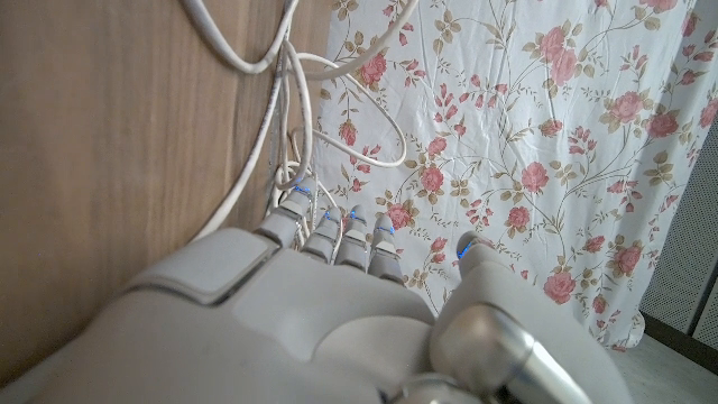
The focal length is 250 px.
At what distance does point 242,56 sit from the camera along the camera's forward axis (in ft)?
0.498

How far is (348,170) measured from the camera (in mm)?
523

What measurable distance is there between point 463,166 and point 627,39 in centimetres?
37.8

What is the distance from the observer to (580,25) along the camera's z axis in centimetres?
48.5

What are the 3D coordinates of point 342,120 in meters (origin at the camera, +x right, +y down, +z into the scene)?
(-0.042, -0.167, 0.501)

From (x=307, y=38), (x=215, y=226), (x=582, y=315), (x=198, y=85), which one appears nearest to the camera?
(x=198, y=85)

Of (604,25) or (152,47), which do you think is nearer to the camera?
(152,47)

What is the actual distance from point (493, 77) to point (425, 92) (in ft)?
0.452

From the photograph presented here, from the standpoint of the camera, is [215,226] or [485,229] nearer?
[215,226]

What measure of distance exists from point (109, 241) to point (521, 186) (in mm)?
643

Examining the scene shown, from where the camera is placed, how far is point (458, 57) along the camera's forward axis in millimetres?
488

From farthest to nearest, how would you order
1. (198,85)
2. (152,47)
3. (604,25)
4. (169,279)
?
1. (604,25)
2. (198,85)
3. (152,47)
4. (169,279)

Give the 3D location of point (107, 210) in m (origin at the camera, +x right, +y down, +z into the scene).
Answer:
(-0.083, 0.000, 0.081)

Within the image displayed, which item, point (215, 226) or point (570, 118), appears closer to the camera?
point (215, 226)

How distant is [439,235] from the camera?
56.8 cm

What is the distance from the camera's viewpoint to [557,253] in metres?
0.593

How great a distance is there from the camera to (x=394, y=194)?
0.541m

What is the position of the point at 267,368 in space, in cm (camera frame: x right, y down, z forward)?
(-1.9, 2.9, 4.9)

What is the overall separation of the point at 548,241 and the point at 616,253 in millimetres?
180

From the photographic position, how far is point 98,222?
0.256 ft

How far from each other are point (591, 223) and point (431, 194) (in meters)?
0.384

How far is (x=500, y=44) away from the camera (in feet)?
1.597

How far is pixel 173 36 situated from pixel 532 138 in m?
0.618
